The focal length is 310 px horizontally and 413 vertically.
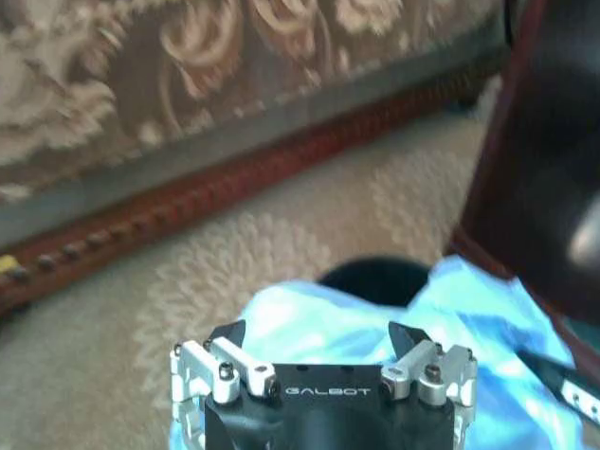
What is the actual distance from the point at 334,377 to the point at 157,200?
595 millimetres

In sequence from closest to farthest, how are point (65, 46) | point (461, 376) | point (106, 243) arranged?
point (461, 376) → point (65, 46) → point (106, 243)

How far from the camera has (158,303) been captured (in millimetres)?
652

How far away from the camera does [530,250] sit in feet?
1.889

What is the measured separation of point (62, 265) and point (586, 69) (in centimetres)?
90.8

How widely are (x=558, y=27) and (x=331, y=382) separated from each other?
1.916 ft

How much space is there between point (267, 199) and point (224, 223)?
0.132 m

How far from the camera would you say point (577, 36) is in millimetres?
454

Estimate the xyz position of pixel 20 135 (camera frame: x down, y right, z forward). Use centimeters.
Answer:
(-9.0, -37.2, 41.2)

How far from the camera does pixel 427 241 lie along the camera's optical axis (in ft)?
2.526

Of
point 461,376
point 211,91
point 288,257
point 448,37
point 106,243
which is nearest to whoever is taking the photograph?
point 461,376

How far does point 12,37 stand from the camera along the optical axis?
1.270 ft

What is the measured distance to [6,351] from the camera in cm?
59.4

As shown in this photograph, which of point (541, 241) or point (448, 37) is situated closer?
point (541, 241)

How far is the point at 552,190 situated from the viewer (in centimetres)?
52.7

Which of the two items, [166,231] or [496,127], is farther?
[166,231]

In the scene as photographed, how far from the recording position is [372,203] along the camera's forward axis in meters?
0.863

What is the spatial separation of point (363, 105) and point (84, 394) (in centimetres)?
80.8

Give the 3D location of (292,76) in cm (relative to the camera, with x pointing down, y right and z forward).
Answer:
(-21.7, -1.4, 59.9)

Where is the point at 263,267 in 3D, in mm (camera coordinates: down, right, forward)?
(74, -85, 713)

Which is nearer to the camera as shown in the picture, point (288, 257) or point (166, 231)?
point (166, 231)

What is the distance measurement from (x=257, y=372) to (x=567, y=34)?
0.601m

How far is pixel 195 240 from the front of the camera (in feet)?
2.496
